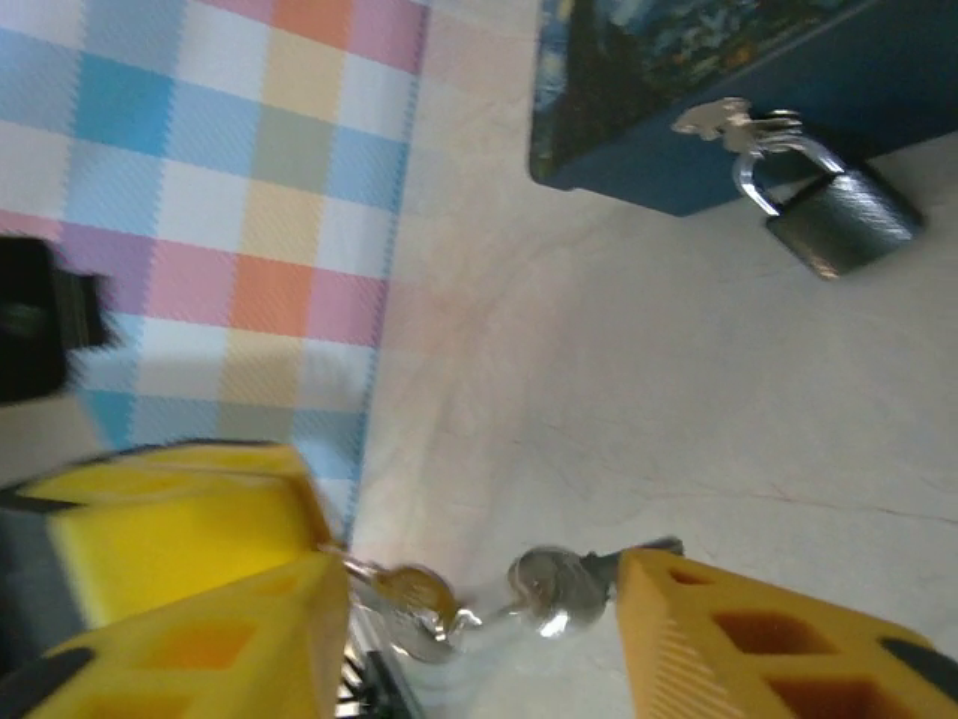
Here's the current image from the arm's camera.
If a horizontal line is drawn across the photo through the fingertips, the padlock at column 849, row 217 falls above it.
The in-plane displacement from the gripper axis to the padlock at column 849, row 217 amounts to 11 centimeters right and 4 centimeters up.
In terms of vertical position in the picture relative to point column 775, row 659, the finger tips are further up.
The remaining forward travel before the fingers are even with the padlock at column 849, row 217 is 10 centimeters.
